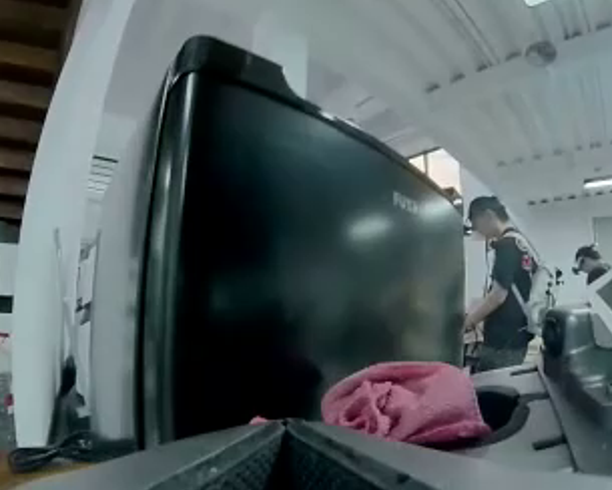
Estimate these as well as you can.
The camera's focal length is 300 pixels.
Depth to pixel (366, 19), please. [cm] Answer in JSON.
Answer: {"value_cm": 186.0}
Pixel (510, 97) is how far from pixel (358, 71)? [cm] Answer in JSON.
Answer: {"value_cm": 156.8}
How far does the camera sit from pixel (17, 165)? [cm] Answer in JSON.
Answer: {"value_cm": 169.0}
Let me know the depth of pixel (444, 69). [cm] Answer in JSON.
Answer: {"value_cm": 226.5}
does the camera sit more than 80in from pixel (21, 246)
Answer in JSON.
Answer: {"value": false}
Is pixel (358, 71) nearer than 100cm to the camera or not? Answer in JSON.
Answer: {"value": false}
